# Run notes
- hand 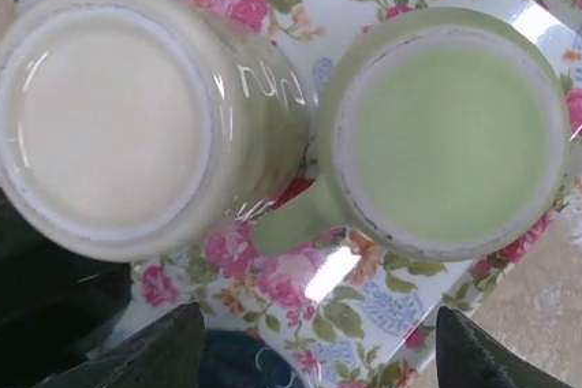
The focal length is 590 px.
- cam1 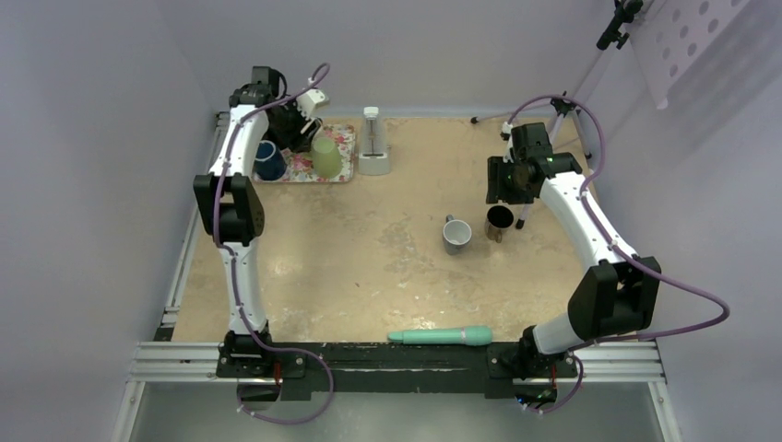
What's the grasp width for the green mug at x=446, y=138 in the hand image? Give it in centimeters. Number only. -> 6.3
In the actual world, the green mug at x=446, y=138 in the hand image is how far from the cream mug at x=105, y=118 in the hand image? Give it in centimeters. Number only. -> 9.8
